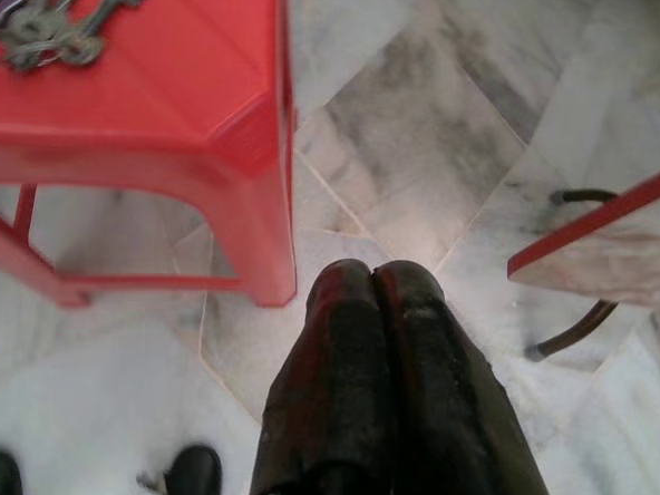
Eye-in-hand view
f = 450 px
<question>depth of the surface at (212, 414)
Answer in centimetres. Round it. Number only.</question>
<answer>61</answer>
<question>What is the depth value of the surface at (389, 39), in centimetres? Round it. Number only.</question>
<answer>80</answer>
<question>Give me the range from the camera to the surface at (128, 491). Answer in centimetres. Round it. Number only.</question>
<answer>57</answer>
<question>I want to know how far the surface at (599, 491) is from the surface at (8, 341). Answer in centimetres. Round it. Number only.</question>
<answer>87</answer>
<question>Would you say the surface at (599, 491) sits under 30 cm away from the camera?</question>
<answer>No.</answer>
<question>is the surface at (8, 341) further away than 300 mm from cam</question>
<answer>Yes.</answer>
